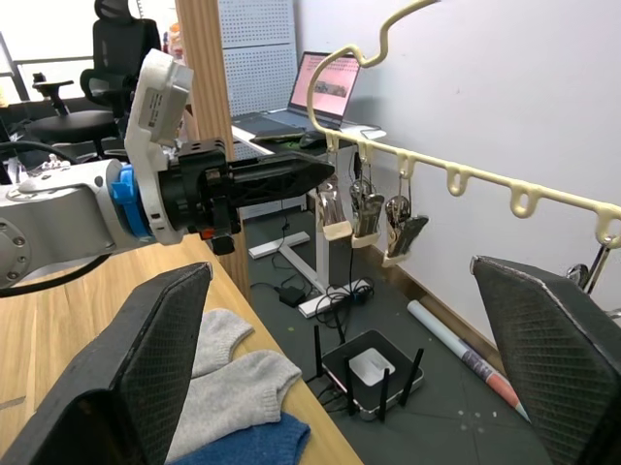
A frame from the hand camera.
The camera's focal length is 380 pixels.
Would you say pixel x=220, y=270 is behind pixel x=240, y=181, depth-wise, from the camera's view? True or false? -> true
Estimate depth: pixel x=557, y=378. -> 2.8 inches.
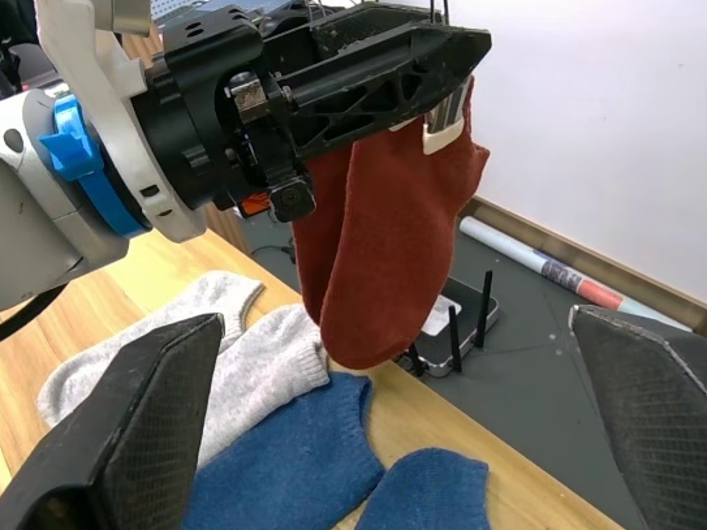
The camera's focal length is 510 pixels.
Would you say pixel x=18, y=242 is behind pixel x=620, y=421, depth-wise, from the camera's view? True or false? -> true
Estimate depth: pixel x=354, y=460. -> 11.5 inches.
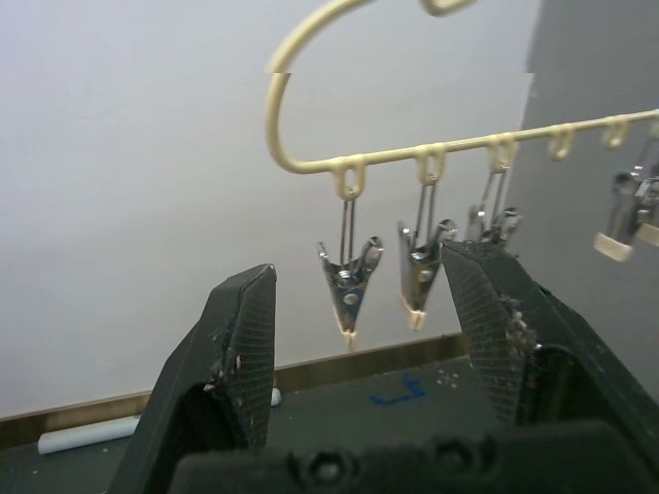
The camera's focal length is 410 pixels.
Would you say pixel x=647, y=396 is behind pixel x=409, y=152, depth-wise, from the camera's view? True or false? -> false
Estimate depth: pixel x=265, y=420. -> 3.3 inches.
